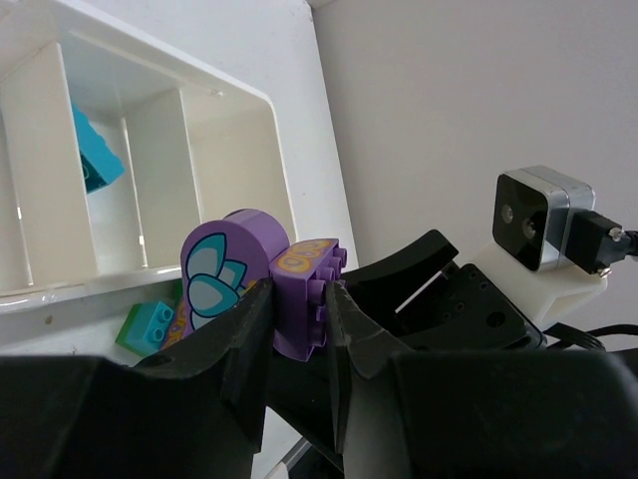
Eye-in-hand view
**Question:** Sideways direction to move the gripper toward the small teal brick located at (145,328)?
**Answer:** left

**Question:** Does sliding the purple studded plastic brick located at (311,263) across to the small teal brick located at (145,328) bring it closer to the camera or take it farther from the camera?
**Answer:** farther

**Question:** Direction check: does moving the purple studded plastic brick located at (311,263) to the small teal brick located at (145,328) mean going left or right in the image?
**Answer:** left

